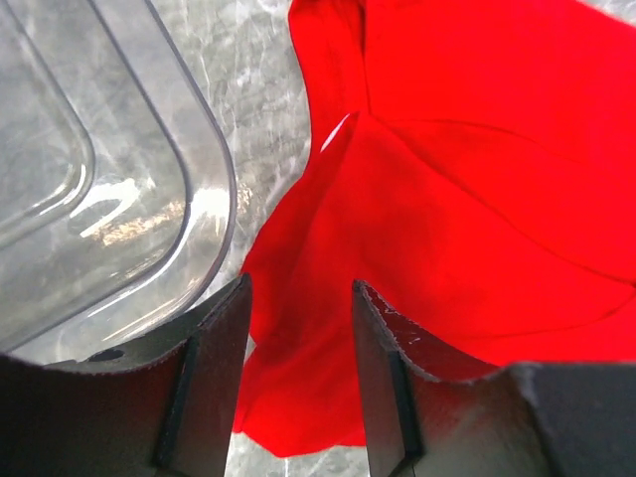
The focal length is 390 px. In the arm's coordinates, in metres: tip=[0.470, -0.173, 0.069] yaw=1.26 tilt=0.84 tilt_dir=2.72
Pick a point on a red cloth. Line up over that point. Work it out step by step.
Red cloth: at (471, 188)
Spot straight below the gripper: (296, 274)
Error right in the picture: about 0.086 m
Error up in the picture: about 0.041 m
Picture right, in the arm's axes = (cos(yaw), sin(yaw)) = (cos(1.26), sin(1.26)) = (0.306, 0.952)
Picture up, in the arm's axes = (-sin(yaw), cos(yaw)) = (-0.952, 0.306)
Move = error right * picture right + error up * picture up = 0.086 * (0.306, 0.952) + 0.041 * (-0.952, 0.306) = (-0.013, 0.094) m
New position = tip + move = (0.470, -0.173) + (-0.013, 0.094) = (0.457, -0.079) m
Length of the move = sqrt((-0.013)^2 + 0.094^2) = 0.095 m
Lined up to begin with (within 0.02 m)? 0.095 >= 0.02, so no
